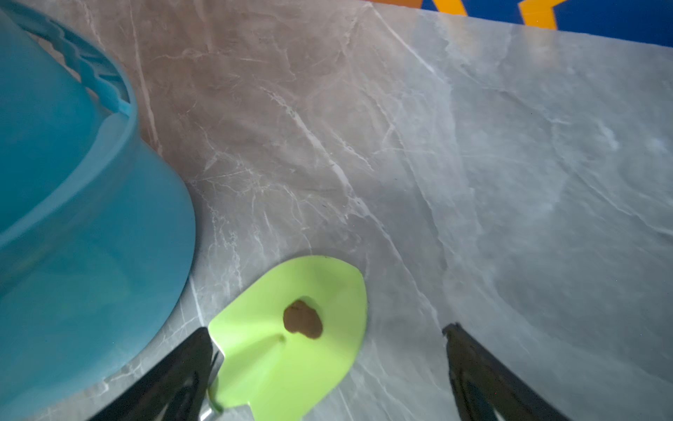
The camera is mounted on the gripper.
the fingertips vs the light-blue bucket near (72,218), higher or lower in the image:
lower
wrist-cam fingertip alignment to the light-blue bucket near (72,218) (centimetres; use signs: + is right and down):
-8, -5
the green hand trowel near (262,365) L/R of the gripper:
left
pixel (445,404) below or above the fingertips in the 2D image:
below
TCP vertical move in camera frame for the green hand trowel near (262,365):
down
